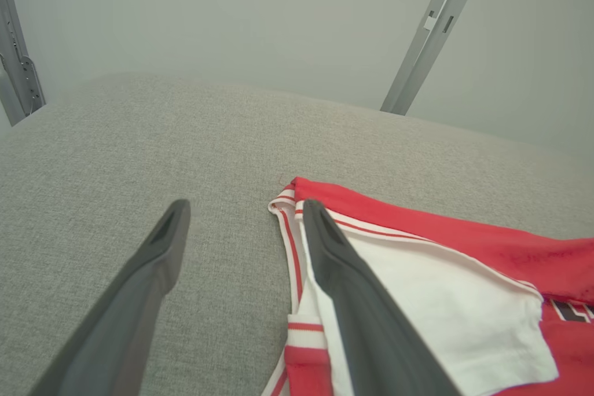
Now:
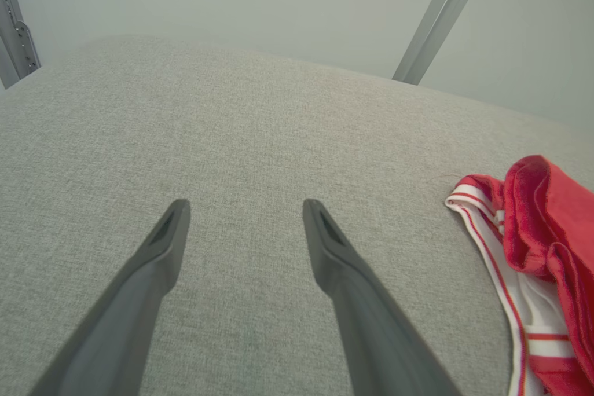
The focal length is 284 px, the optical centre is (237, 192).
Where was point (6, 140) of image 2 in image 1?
[12, 179]
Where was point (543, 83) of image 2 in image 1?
[528, 108]
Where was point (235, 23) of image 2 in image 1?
[231, 58]
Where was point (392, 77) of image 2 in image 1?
[380, 108]
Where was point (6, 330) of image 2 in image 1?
[9, 366]
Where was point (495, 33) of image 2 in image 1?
[478, 63]
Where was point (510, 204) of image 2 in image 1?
moved
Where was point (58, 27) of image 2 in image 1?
[62, 62]
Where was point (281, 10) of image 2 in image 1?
[273, 45]
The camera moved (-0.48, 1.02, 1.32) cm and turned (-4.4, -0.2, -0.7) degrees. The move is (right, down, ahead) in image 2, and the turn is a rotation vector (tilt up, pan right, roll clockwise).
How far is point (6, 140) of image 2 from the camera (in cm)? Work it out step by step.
Same point in image 1: (12, 179)
Lens distortion: too large to triangulate
Depth by eye ≈ 21.9 cm
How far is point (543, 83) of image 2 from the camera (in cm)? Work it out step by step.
Same point in image 1: (528, 108)
Lens distortion: too large to triangulate
Depth by eye ≈ 66.4 cm
